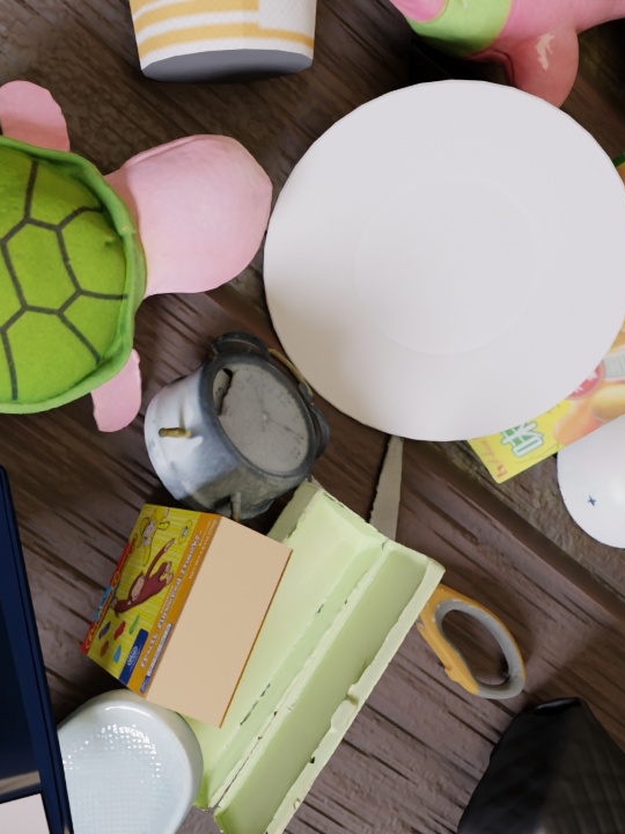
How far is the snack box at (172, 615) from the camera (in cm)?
54.2
